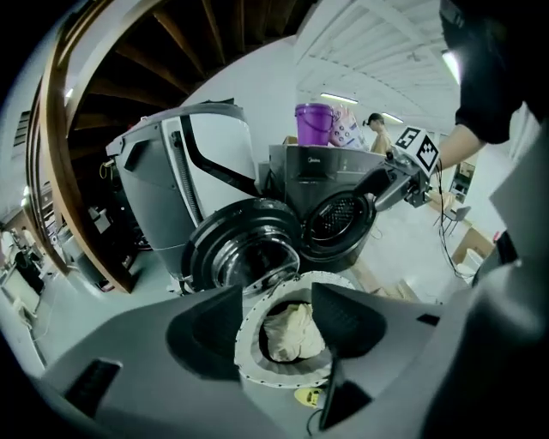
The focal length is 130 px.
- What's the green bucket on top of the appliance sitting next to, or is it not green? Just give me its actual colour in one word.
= Purple
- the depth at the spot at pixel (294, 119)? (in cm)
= 150.3
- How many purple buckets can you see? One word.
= One
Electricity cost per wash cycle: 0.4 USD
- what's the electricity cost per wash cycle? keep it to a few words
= 0.4 USD per cycle
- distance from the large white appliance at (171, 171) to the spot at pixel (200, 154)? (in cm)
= 13.3
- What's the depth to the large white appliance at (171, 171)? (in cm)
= 40.6
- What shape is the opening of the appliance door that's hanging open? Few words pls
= round, like a porthole
